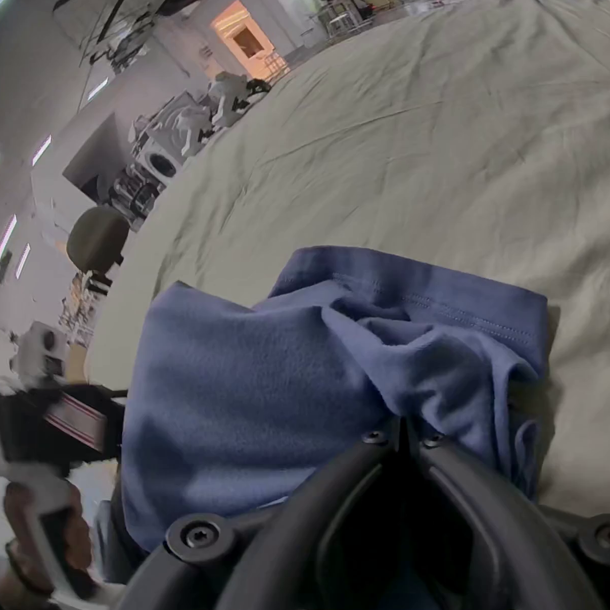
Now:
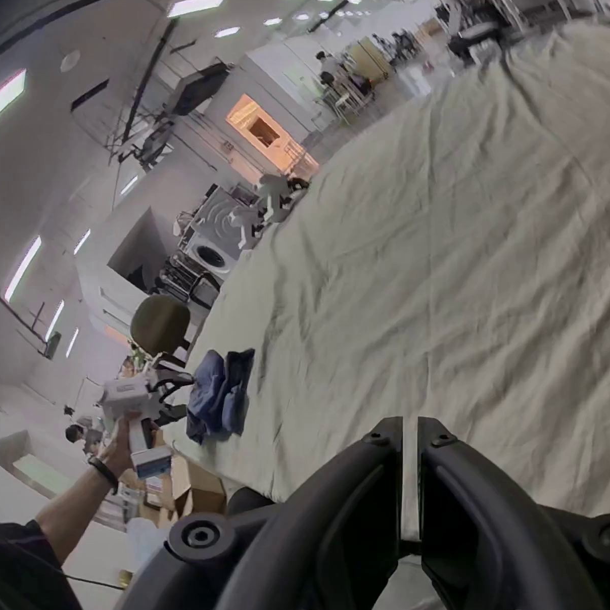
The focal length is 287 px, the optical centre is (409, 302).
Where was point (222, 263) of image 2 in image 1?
[172, 172]
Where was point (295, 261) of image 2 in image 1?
[224, 167]
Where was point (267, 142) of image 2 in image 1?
[250, 53]
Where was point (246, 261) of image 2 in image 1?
[185, 169]
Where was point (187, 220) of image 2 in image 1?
[143, 125]
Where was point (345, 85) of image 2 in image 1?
[345, 5]
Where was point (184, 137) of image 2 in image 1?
[163, 39]
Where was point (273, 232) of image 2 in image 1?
[217, 138]
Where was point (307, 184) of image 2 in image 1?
[269, 87]
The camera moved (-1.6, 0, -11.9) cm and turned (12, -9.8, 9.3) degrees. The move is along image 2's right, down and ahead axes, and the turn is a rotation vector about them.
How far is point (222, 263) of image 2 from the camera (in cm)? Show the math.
Match in image 1: (172, 172)
Lens distortion: too large to triangulate
Estimated depth ≈ 247.4 cm
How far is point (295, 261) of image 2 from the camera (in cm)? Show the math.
Match in image 1: (224, 167)
Lens distortion: too large to triangulate
Estimated depth ≈ 57.5 cm
